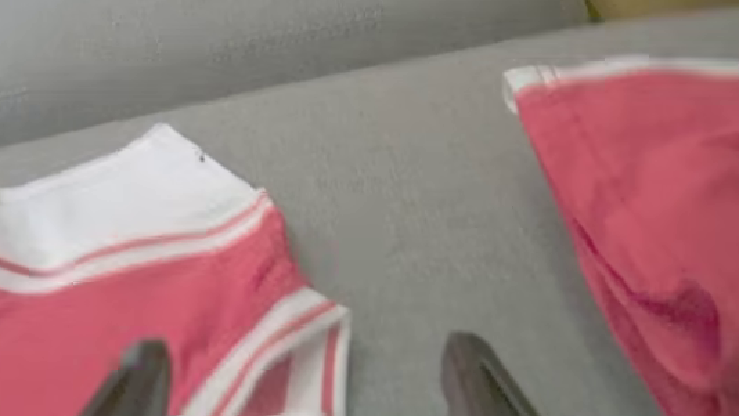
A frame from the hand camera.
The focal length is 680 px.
Seen from the camera, pixel [713, 308] lies at a depth of 17.4 cm.
Between pixel [522, 208] and pixel [237, 31], the more distant from the lens is pixel [237, 31].
The range from the camera to pixel [424, 28] is 53.5 cm.
